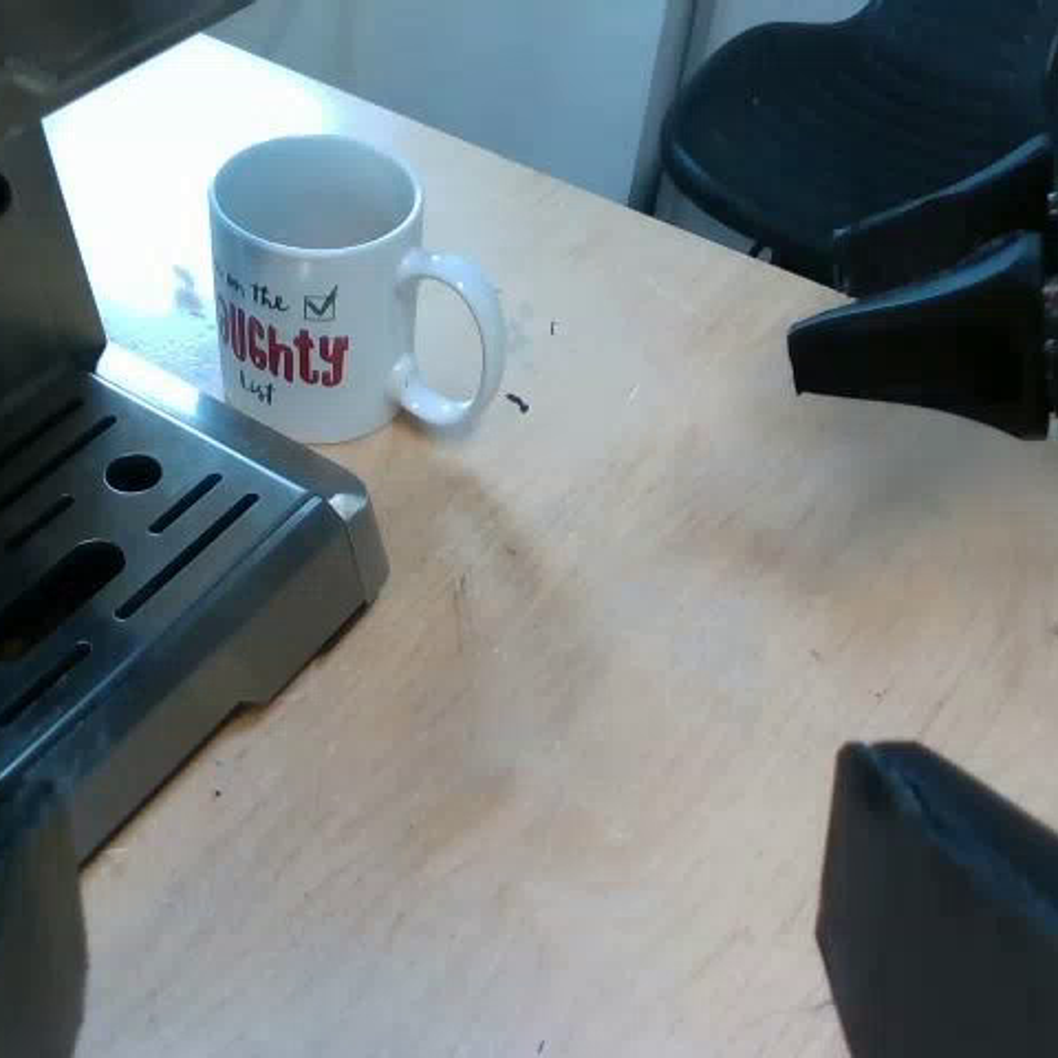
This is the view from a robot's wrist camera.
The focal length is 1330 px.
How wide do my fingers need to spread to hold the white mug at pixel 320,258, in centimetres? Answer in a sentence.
The white mug at pixel 320,258 measures 10.3 cm across.

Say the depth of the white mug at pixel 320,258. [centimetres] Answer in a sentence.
The distance from the camera to the white mug at pixel 320,258 is 47.2 cm.

